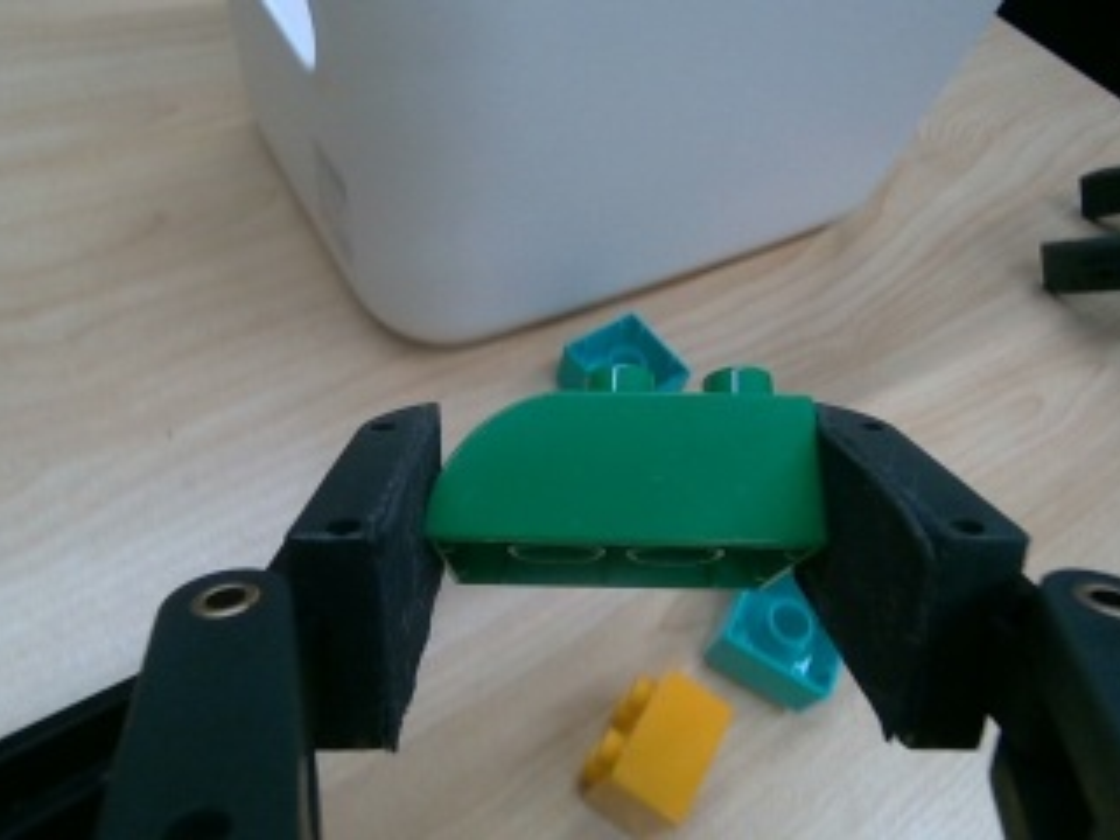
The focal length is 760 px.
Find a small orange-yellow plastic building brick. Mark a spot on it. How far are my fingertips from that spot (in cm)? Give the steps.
Where the fingertips would meet: at (612, 464), depth: about 11.2 cm
Small orange-yellow plastic building brick: at (649, 761), depth: about 17.6 cm
Forward = object depth - fingertip depth = 17.6 - 11.2 = 6.4 cm
Right of the fingertips: about 1.5 cm
Down from the fingertips: about 7.3 cm
Distance = sqrt(forward^2 + right^2 + down^2) = sqrt(6.4^2 + 1.5^2 + 7.3^2) = 9.8 cm
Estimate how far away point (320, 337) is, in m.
0.265
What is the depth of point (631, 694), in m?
0.189
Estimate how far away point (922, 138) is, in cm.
41.0
